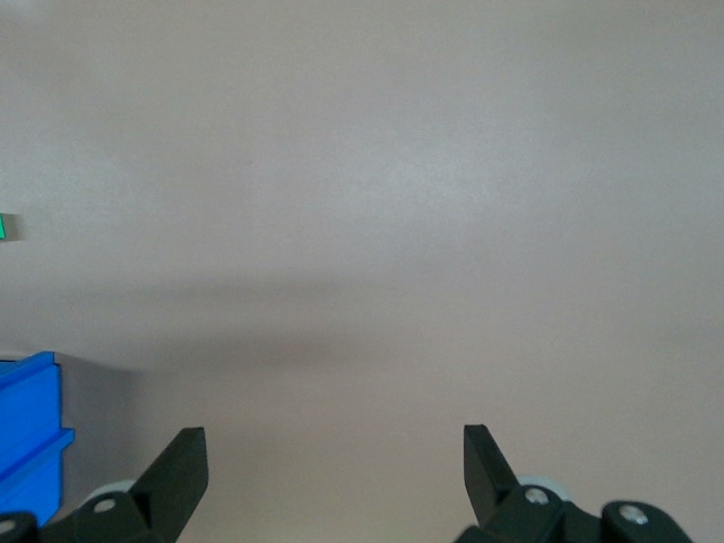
the green cube at [1, 230] distance from lens = 59.9 cm
the spot at [199, 152] distance to camera = 59.5 cm
distance from the green cube at [1, 230] to the spot at [691, 428] = 103.5 cm
distance from the spot at [181, 309] to the spot at [543, 213] = 52.8 cm
camera-to-spot at [127, 122] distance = 59.0 cm
sensor-to-spot at [565, 308] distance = 62.6 cm
the spot at [543, 213] observed depth = 61.0 cm
